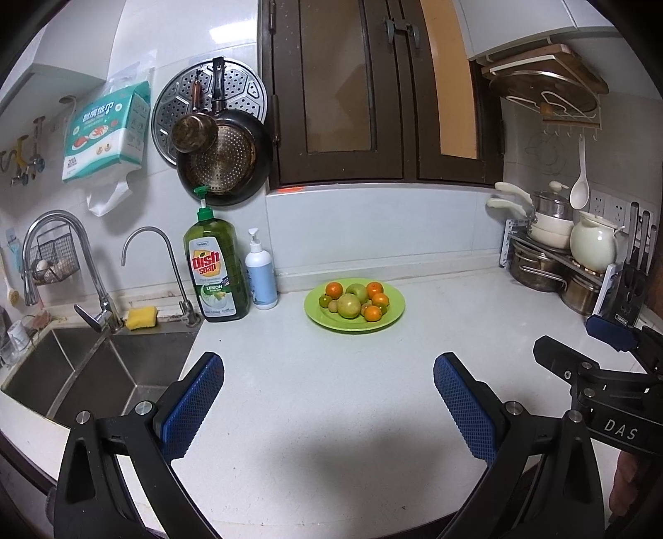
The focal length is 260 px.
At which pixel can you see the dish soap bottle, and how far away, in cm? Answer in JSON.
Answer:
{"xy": [215, 269], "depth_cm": 48.7}

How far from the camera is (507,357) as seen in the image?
372 millimetres

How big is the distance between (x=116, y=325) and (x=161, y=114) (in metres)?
0.580

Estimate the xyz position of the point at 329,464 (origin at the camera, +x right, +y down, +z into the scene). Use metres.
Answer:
(0.001, 0.222, 0.250)

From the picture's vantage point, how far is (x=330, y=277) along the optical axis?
663 millimetres

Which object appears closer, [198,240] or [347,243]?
[198,240]

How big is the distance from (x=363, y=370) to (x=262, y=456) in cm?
21.2

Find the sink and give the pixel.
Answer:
(83, 373)

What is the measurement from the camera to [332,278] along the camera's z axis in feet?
2.180

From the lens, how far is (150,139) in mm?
447

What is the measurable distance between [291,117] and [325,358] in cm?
57.3

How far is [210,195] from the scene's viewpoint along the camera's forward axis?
0.510 metres

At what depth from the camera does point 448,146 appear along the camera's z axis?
0.636 m

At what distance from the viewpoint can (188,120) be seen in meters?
0.372

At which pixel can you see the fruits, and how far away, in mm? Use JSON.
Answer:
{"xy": [356, 302], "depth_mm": 515}

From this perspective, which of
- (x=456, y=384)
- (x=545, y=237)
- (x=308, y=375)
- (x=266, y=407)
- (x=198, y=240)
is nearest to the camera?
(x=456, y=384)

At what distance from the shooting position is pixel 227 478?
22.5 cm

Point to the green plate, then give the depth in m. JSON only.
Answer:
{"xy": [393, 319], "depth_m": 0.492}

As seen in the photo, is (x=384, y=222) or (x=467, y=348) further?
(x=384, y=222)

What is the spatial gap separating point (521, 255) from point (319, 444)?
72.8 centimetres

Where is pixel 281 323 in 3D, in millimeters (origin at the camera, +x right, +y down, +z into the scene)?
(-101, 89, 534)
